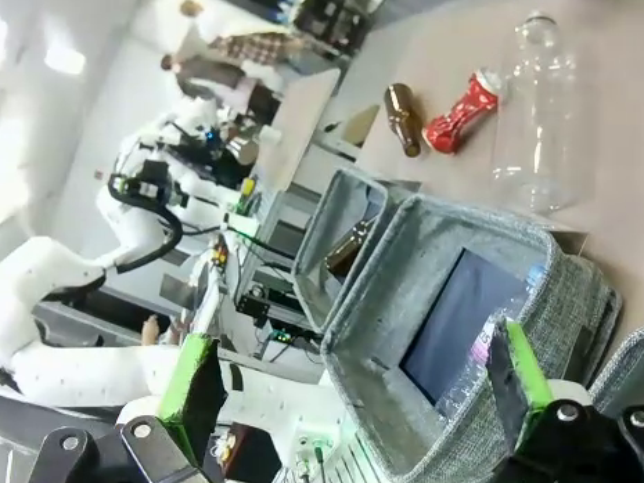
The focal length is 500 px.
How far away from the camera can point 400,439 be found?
1.458 feet

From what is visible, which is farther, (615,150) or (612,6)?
(612,6)

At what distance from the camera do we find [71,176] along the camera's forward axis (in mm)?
4496

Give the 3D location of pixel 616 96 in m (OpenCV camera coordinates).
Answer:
(0.289, -0.141, 0.423)

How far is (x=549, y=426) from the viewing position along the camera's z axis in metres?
0.100

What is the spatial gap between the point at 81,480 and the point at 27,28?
3.788 m

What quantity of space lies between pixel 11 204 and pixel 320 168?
8.947ft

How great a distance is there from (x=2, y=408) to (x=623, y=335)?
13.612 ft

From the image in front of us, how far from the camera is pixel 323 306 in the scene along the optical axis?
0.814 metres

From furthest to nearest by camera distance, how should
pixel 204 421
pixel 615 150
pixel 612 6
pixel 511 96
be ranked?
pixel 511 96, pixel 612 6, pixel 615 150, pixel 204 421

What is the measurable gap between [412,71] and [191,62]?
383.8 centimetres

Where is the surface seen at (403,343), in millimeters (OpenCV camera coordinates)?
(99, 125, 602)

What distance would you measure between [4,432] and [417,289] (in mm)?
3886

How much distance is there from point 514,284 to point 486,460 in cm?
19.7

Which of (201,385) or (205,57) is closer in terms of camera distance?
(201,385)

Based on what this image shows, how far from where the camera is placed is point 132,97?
4.640 meters

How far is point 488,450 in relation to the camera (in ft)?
1.102

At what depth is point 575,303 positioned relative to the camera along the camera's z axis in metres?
0.331

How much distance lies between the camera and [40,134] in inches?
147.83

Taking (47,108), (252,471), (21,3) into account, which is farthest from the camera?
(47,108)

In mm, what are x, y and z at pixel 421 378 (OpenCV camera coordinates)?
(113, 157, 557)

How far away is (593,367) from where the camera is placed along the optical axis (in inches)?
13.44
